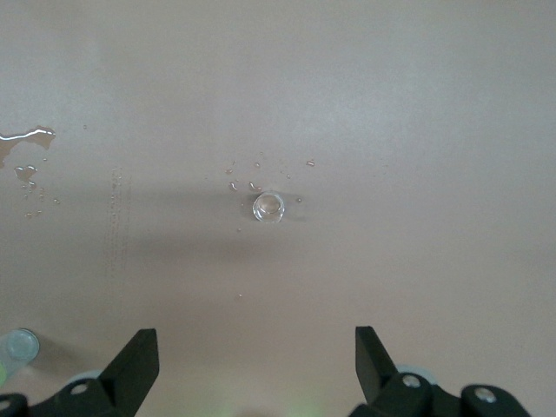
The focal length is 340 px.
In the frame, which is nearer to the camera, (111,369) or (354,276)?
(111,369)

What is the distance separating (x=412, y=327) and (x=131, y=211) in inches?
22.97

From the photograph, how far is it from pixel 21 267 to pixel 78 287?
0.116 meters

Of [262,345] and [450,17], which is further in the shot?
[262,345]

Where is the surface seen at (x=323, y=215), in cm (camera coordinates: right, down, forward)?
(8.0, 1.1, 62.1)

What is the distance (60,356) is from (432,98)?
0.875m

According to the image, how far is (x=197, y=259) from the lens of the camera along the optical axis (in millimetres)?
638

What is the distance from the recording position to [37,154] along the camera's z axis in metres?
0.606

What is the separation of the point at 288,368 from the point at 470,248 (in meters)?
0.426

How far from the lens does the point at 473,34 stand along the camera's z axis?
564mm

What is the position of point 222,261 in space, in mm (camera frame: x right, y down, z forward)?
(-108, 99, 639)

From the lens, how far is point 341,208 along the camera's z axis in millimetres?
618

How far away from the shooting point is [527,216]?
61.6 centimetres

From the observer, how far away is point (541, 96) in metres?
0.580

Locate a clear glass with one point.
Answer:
(268, 208)

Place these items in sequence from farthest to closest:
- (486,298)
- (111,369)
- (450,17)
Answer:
1. (486,298)
2. (450,17)
3. (111,369)

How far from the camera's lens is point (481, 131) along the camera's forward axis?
0.591 m

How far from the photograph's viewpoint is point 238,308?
0.656 meters
